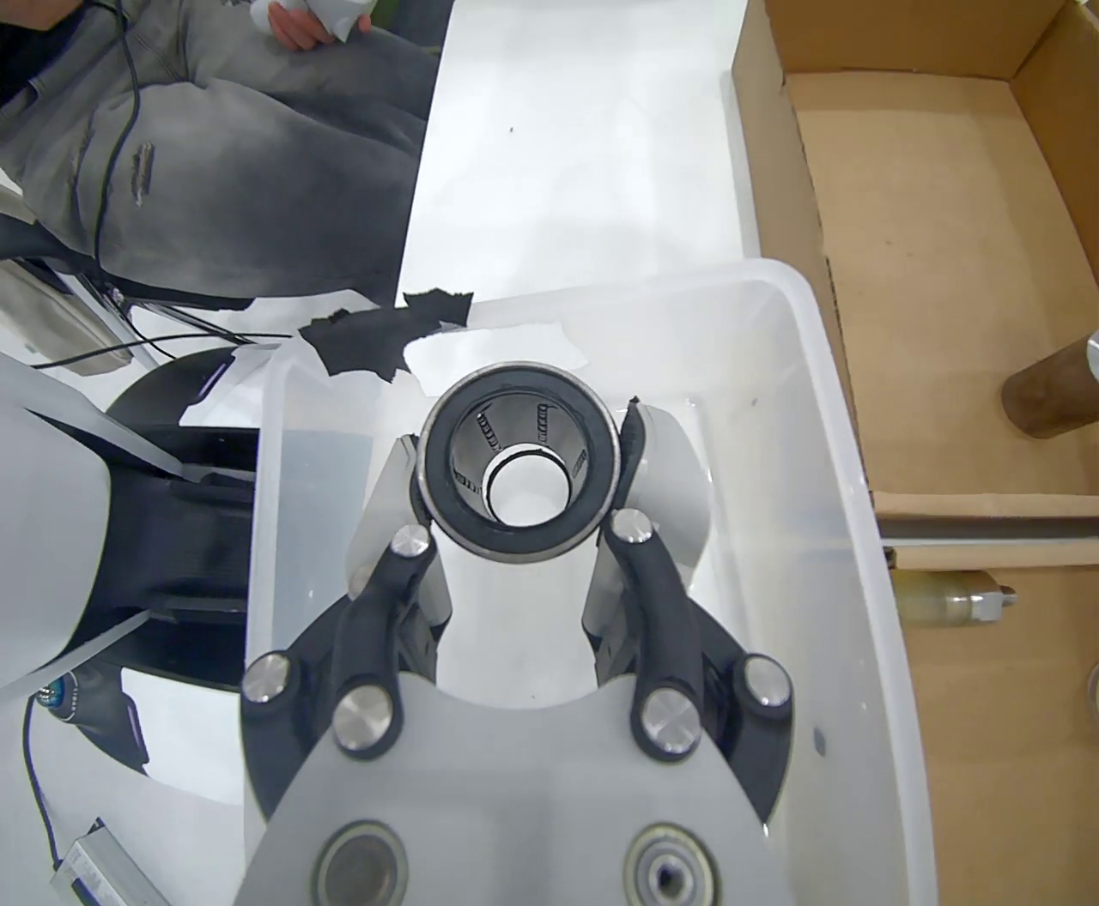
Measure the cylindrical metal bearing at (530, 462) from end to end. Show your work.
Real size ~ 5.0 cm
Opposite edges: (416, 462), (618, 462)
Size in the image = 618 - 416 = 202 px
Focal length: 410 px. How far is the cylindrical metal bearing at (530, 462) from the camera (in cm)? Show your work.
Distance from the camera = focal length * real size / size in the image = 410 * 5.0 / 202 = 10.1 cm
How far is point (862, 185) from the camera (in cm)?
23.5
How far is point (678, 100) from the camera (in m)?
0.278
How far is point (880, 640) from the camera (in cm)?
10.6
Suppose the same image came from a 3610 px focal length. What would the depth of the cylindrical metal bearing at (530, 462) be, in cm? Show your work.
Distance from the camera = focal length * real size / size in the image = 3610 * 5.0 / 202 = 89.4 cm
